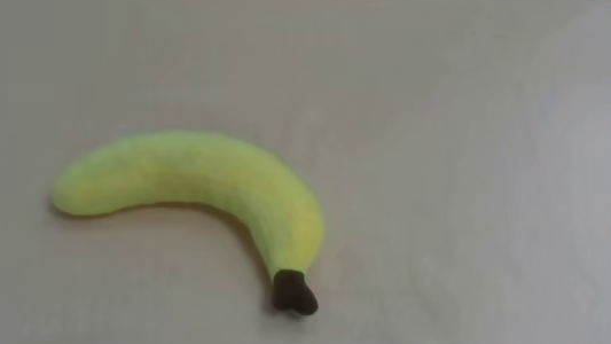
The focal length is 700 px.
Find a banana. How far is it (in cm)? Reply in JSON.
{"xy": [218, 171], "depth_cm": 43.3}
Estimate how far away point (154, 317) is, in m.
0.407
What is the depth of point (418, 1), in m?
0.593
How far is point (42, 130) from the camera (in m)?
0.486
